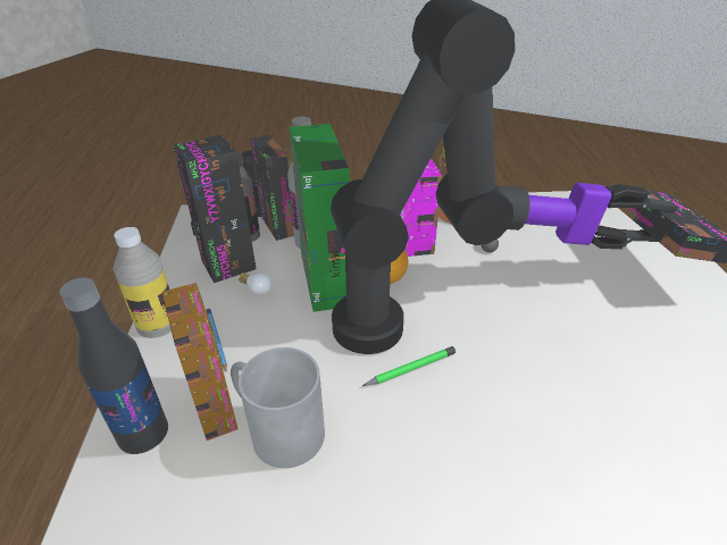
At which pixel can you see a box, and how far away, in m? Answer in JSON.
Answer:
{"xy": [200, 359], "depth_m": 0.542}

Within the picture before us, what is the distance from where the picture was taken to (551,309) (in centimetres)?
80.2

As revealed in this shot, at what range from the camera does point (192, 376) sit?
55.0 cm

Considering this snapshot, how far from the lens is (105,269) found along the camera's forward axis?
196.8cm

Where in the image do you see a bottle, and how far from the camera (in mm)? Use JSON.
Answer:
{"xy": [115, 371], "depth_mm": 525}

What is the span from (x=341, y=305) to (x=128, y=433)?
0.320m

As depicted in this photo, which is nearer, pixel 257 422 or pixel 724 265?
pixel 257 422

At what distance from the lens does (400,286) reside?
846mm

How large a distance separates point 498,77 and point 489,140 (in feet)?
0.314

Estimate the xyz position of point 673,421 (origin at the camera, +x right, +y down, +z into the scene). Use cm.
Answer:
(38.4, 18.5, 63.9)

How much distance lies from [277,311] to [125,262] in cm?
22.9

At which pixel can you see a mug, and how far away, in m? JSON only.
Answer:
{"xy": [280, 387], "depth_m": 0.631}

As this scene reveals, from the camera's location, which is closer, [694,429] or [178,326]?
[178,326]

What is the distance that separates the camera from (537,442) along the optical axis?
61.7cm

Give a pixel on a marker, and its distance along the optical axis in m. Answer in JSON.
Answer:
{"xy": [411, 366], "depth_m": 0.698}

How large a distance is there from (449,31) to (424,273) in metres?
0.450

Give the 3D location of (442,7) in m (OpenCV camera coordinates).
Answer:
(0.080, -0.269, 0.521)

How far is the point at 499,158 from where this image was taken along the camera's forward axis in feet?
8.870

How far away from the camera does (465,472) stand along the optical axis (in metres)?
0.586

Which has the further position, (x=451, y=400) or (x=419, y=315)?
(x=419, y=315)

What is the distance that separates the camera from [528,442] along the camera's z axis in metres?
0.617
